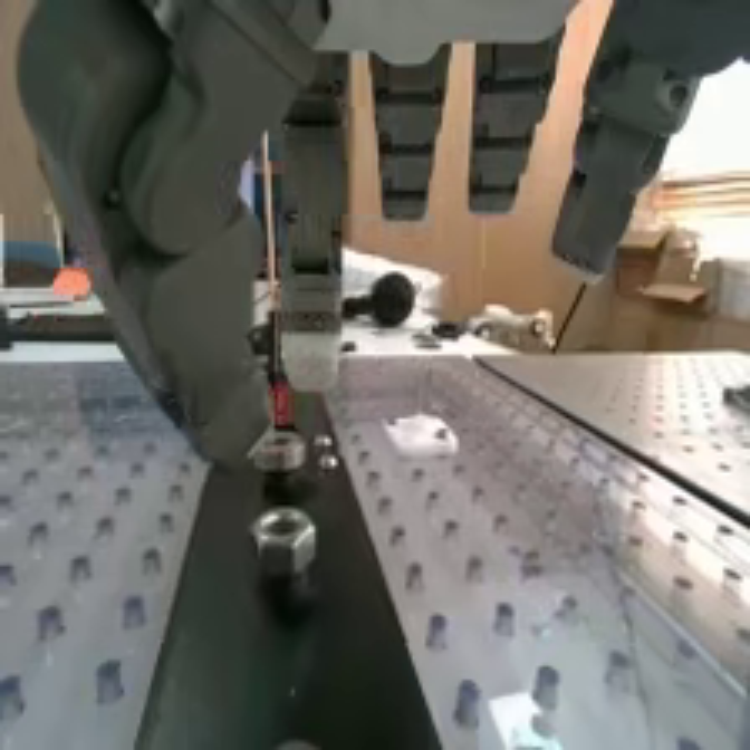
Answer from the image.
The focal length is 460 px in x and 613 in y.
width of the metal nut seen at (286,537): 1.7 centimeters
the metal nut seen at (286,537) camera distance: 14.3 centimeters
